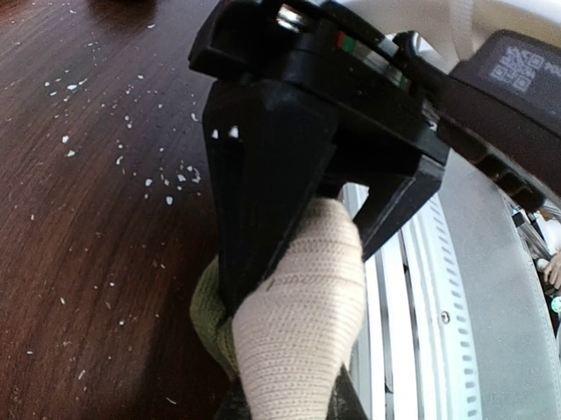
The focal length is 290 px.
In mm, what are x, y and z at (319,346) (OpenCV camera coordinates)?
(8, 33, 70)

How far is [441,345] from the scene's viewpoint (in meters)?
0.17

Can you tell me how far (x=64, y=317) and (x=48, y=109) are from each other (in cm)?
10.4

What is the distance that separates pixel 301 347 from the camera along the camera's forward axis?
69 mm

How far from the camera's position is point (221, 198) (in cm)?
10.6

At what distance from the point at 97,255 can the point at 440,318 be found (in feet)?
0.70

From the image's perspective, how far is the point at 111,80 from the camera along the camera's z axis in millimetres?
139

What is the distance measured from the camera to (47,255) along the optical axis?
0.08 metres

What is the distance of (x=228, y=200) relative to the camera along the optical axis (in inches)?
4.19

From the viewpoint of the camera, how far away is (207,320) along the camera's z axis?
99 millimetres

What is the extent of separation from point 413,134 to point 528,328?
0.41m

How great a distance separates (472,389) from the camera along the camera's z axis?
0.17m

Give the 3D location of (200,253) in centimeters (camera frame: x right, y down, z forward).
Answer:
(-3.8, 1.5, 12.2)

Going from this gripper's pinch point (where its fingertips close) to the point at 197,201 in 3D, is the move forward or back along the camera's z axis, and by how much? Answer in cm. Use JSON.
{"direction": "forward", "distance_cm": 4.0}

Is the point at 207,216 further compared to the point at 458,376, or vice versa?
the point at 458,376

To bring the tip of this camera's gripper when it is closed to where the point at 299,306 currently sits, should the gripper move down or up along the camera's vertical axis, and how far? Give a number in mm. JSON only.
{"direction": "up", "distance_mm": 29}

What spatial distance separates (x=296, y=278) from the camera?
3.17 inches

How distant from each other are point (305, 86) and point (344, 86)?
0.01 meters

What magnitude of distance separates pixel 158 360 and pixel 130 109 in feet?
0.41

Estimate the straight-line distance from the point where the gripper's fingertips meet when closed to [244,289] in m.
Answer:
0.04

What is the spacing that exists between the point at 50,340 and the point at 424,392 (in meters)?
0.19

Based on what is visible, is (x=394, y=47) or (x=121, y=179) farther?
(x=121, y=179)

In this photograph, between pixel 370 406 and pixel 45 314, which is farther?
pixel 370 406

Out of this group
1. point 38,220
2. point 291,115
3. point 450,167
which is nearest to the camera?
point 291,115

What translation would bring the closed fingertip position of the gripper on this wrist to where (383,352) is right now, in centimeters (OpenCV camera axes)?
(5.2, 2.3, 5.4)

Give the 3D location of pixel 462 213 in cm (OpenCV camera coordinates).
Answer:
(21.3, -0.6, 31.8)

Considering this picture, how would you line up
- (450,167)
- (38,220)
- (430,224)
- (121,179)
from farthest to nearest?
(450,167)
(430,224)
(121,179)
(38,220)
